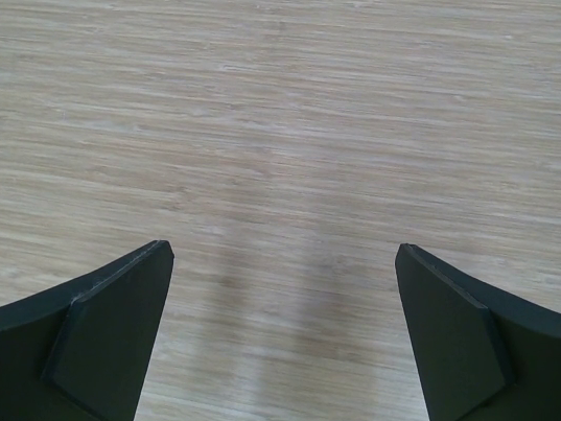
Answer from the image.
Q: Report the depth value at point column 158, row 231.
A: 25.0 cm
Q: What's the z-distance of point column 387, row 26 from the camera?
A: 27.4 cm
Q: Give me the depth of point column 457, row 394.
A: 9.8 cm
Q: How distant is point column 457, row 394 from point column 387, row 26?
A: 24.6 cm
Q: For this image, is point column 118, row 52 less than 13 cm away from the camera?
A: no
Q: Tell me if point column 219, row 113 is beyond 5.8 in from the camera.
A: yes
